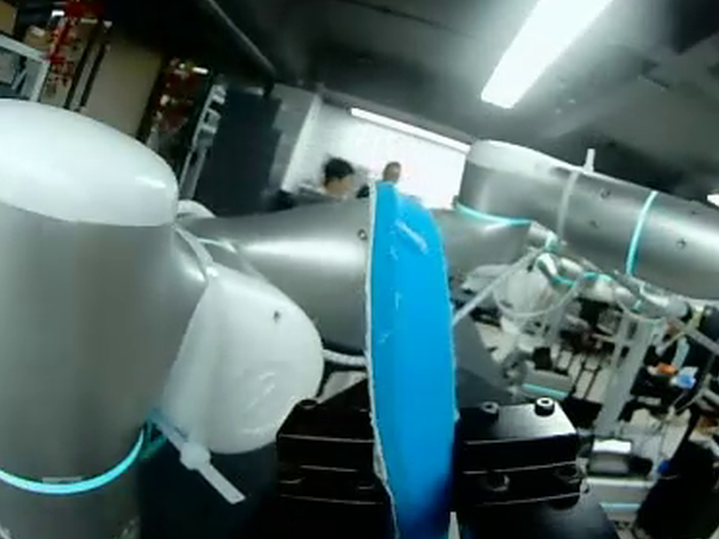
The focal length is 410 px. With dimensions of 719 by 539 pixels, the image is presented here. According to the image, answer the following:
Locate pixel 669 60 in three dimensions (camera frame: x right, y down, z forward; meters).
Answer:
(1.953, -1.306, 1.794)

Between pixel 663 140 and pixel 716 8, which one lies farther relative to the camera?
pixel 663 140

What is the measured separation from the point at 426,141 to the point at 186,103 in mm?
2718

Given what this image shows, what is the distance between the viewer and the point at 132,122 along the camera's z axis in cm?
365.0

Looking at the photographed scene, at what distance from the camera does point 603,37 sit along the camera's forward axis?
6.855ft

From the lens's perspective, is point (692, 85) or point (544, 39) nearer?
point (544, 39)

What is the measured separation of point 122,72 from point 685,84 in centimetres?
494.1

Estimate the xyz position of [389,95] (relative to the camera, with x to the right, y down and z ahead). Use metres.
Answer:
(0.306, -1.978, 4.370)

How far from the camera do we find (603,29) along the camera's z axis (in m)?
2.015

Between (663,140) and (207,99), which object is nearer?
(663,140)

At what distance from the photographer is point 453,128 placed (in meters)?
4.270

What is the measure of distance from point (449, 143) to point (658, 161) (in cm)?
238.9

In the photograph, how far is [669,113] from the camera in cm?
244.0

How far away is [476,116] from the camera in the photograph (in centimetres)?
422.1

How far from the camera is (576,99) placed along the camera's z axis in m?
2.981

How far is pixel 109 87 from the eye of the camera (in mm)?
3180

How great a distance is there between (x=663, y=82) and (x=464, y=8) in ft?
5.389

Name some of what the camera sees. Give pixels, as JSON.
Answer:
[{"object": "insole", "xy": [410, 483]}]
